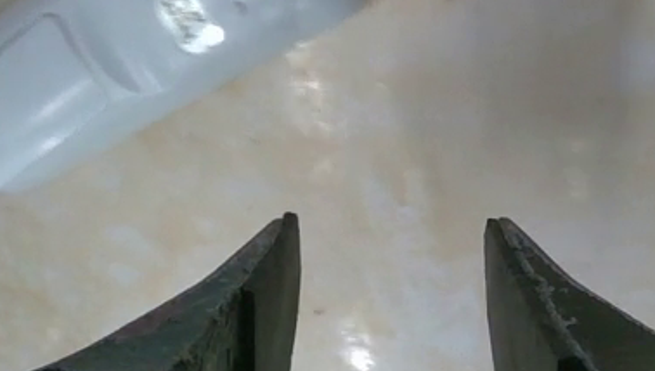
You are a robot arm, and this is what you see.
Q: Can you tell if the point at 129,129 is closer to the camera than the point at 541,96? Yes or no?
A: No
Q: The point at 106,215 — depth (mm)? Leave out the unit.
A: 248
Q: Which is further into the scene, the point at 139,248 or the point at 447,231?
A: point at 139,248
